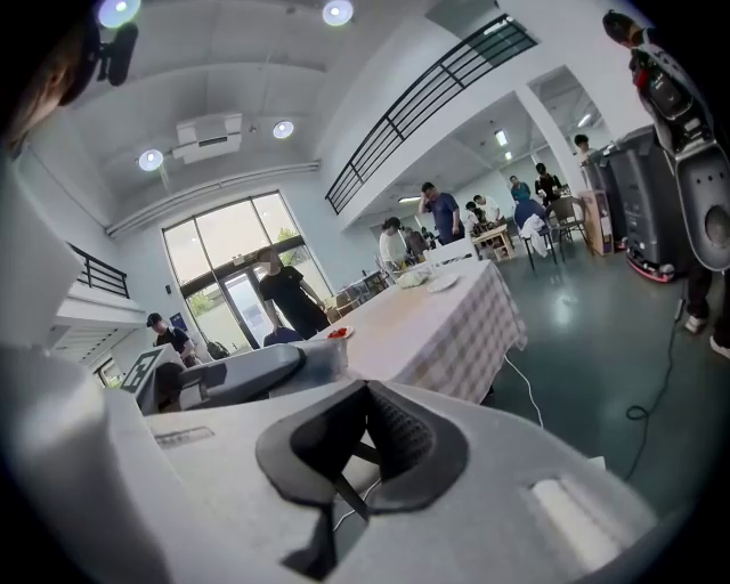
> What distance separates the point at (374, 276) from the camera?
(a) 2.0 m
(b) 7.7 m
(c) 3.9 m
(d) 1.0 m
(c)
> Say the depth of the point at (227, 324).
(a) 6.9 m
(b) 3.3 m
(b)
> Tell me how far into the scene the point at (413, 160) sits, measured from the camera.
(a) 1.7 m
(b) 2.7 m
(b)
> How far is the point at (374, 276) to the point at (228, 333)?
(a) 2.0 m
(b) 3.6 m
(b)
